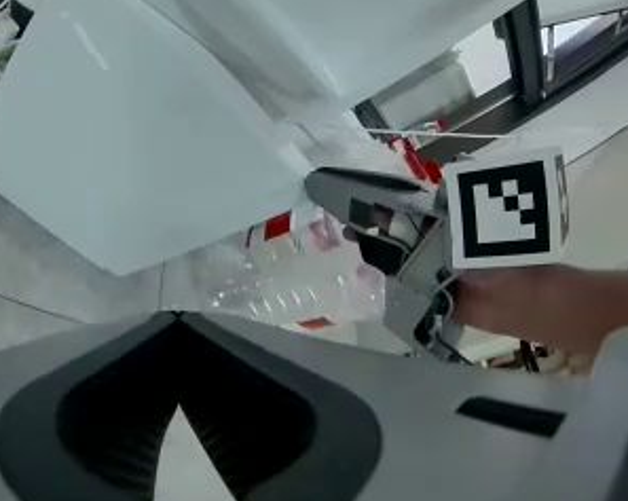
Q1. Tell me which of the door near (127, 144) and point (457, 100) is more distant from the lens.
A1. Point (457, 100).

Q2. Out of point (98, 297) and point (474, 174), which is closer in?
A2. Point (474, 174).

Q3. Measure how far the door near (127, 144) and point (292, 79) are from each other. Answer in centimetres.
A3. 16.7 centimeters.

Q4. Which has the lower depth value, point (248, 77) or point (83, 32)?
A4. Point (83, 32).

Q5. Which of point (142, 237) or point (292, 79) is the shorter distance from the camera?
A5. Point (292, 79).

